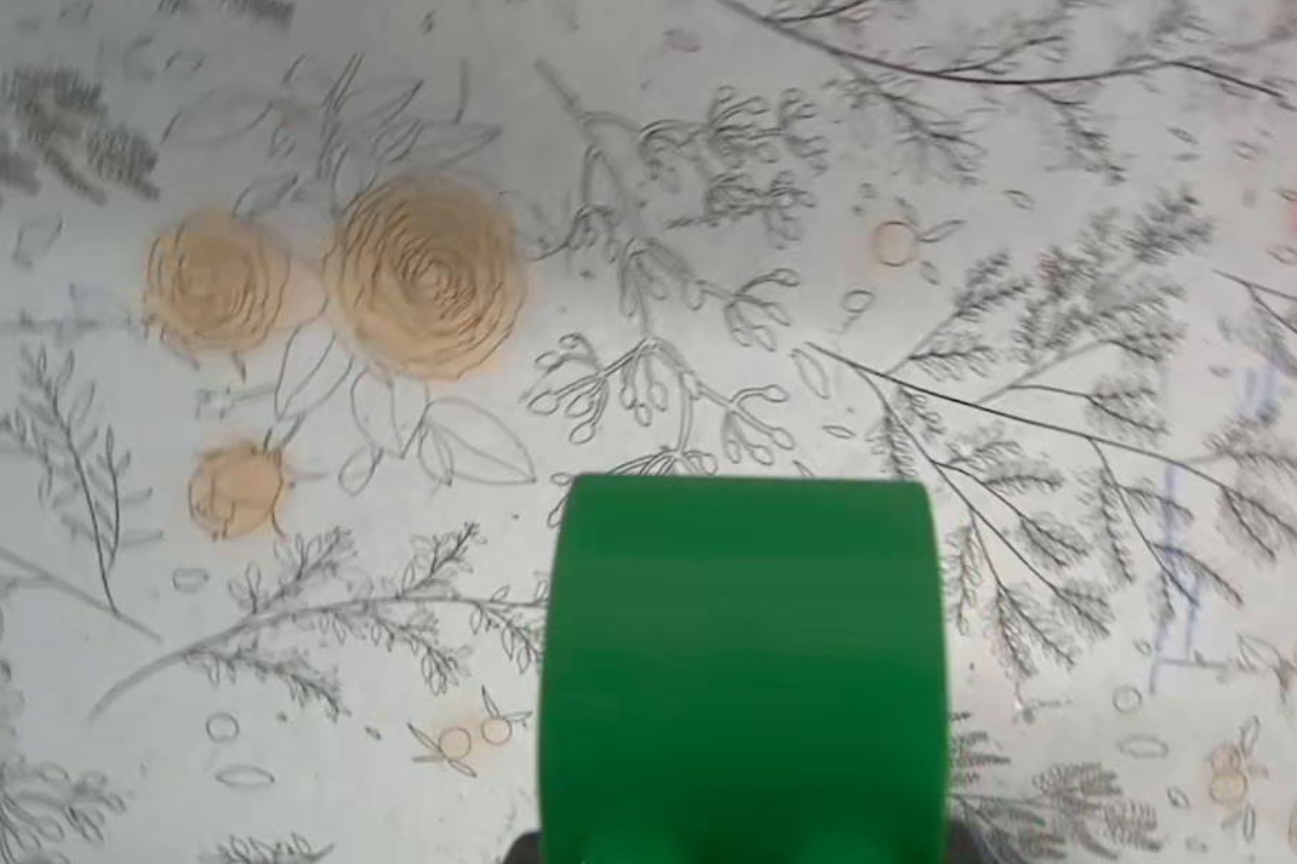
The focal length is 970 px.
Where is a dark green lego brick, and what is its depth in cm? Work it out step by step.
Position in the image: (742, 704)
Edges: (541, 807), (942, 816)
Apparent size = sqrt((942 - 541)^2 + (816 - 807)^2) = 401 px
Actual size: about 3.0 cm
Depth = focal length * actual size / apparent size = 970 * 3.0 / 401 = 7.3 cm
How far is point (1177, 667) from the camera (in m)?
0.217
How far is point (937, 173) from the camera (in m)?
0.202
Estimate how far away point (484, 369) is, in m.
0.198
